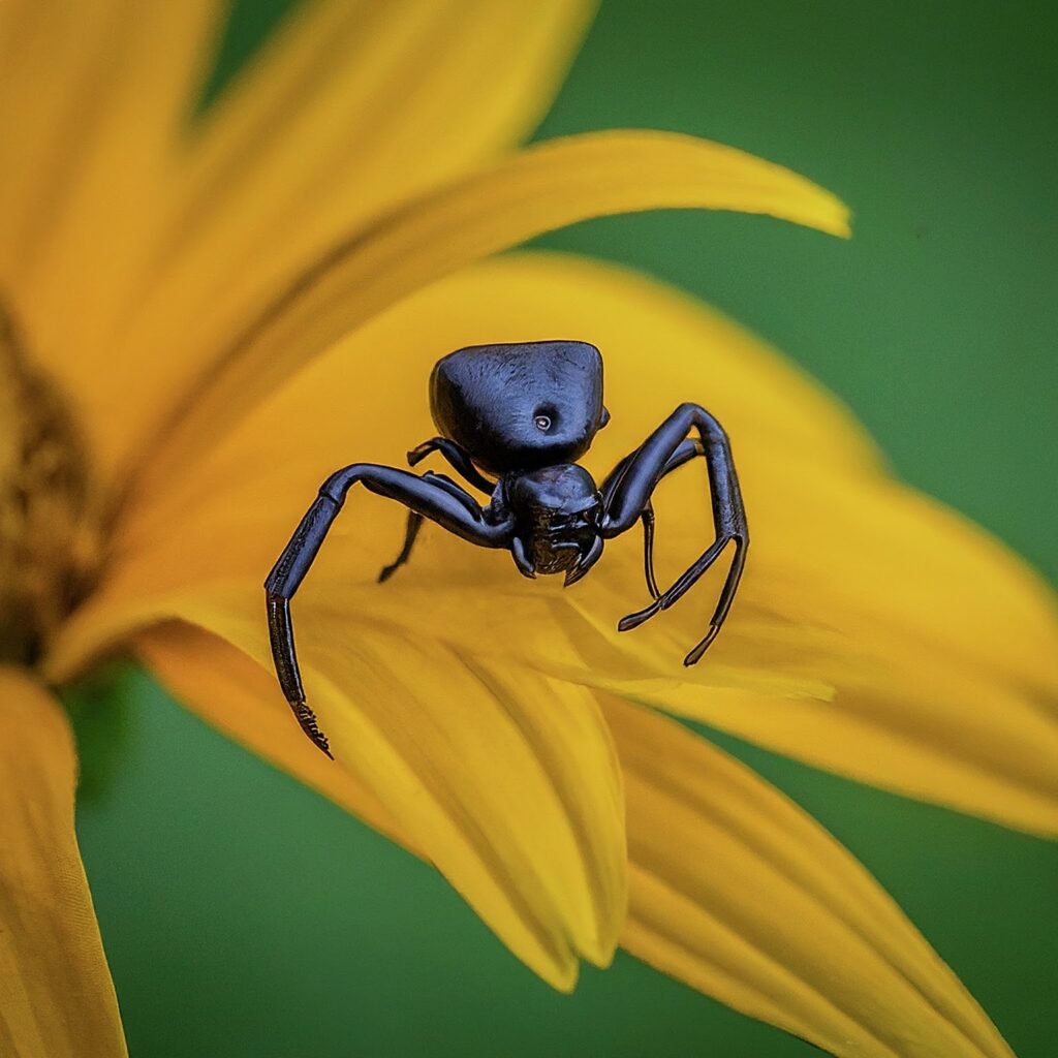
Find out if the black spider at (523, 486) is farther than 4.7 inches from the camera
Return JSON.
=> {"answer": false}
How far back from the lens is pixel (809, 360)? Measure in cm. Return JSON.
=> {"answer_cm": 6.2}
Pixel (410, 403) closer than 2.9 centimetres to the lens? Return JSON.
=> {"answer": false}
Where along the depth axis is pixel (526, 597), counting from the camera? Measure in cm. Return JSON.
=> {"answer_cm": 5.3}
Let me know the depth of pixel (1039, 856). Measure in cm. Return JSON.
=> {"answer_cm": 5.7}
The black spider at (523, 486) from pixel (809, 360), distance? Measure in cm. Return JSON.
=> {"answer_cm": 1.5}
